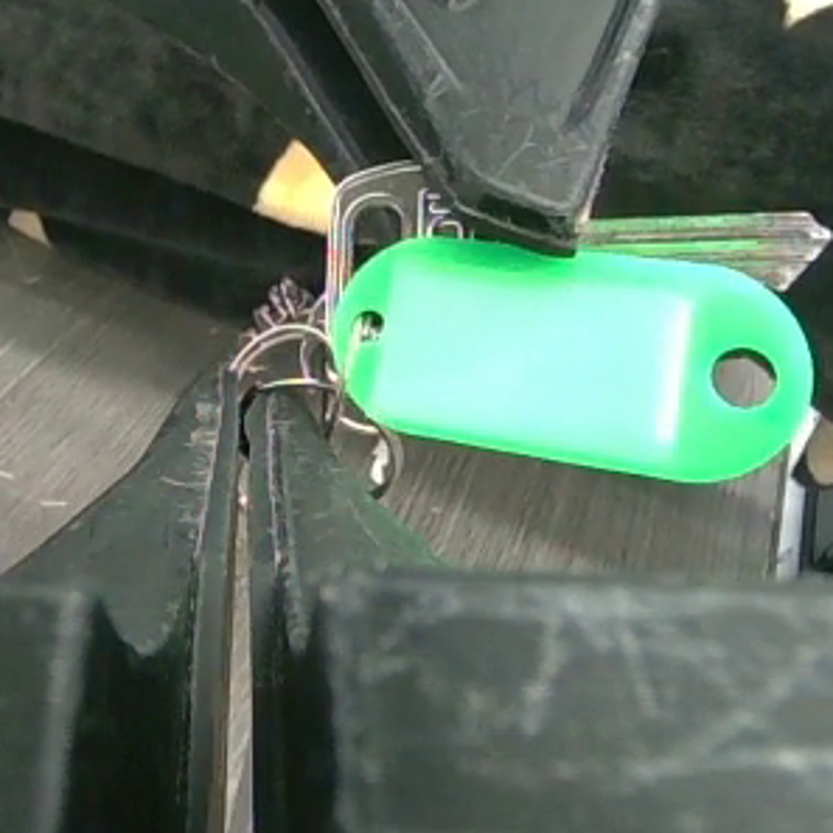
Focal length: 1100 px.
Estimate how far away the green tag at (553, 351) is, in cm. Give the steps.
True size ≈ 4.9 cm
Edge pixels: (335, 319), (812, 391)
Size in pixels = √((812 − 335)² + (391 − 319)²) = 482 px
Depth = focal length × true size ÷ size in pixels = 1100 × 4.9 ÷ 482 = 11.2 cm
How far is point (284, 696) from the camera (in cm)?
4.5
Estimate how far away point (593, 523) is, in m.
0.429
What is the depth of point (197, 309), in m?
0.481
